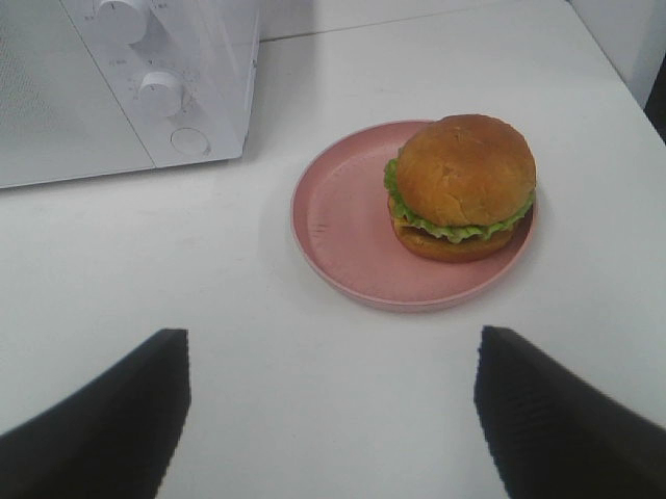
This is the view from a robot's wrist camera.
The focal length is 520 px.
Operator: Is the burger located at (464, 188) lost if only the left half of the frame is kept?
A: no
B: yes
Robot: B: yes
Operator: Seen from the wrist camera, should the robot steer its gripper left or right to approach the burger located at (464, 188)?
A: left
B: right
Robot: B: right
